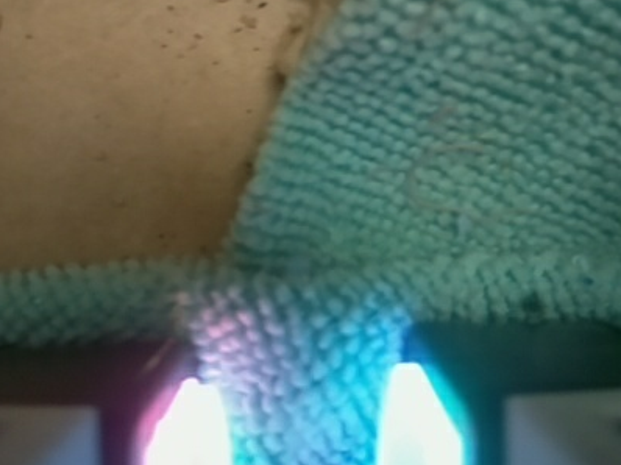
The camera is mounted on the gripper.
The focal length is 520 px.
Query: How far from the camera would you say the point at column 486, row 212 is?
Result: ~6.5 cm
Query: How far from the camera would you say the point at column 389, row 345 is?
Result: ~6.6 cm
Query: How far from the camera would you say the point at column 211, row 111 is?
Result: ~6.0 cm
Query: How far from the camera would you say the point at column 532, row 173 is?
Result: ~6.3 cm
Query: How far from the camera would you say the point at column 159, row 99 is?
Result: ~5.9 cm
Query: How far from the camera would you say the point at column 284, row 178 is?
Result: ~6.0 cm
